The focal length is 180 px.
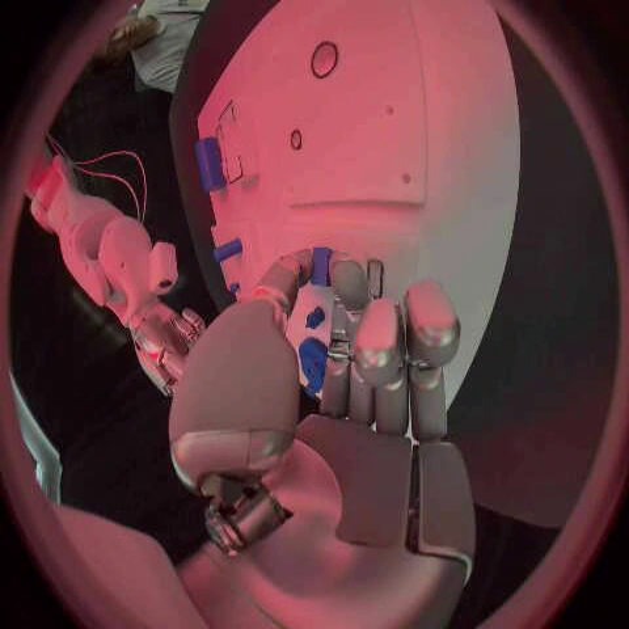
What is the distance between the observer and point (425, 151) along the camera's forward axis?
0.216 ft

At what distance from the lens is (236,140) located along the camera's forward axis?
0.438 ft

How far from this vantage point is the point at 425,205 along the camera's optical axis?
81mm

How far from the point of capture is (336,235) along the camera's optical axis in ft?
0.423

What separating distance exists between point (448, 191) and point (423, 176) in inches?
0.59

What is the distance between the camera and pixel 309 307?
193 millimetres

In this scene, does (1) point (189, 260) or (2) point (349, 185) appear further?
(1) point (189, 260)

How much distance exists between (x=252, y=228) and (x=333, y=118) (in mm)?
143

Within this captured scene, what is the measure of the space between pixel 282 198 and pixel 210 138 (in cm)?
15.0

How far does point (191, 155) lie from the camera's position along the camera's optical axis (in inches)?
10.27

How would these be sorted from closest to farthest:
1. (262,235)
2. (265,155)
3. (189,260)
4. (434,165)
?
(434,165), (265,155), (262,235), (189,260)

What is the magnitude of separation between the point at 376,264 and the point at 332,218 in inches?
1.73

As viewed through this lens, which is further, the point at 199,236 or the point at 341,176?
the point at 199,236

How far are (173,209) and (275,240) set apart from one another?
504mm

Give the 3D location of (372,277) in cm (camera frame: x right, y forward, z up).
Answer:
(3.8, 11.7, 2.1)

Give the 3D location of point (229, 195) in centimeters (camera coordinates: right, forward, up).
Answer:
(-12.4, 21.2, 13.6)

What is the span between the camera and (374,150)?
0.081 m

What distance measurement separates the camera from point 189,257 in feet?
1.582

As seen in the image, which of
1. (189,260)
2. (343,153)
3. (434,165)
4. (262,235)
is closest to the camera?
(434,165)

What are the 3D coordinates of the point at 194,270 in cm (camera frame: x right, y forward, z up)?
(-41.0, 50.5, 12.3)

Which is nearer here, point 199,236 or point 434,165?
point 434,165

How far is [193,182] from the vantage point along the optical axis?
0.302 metres

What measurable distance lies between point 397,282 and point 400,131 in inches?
2.92
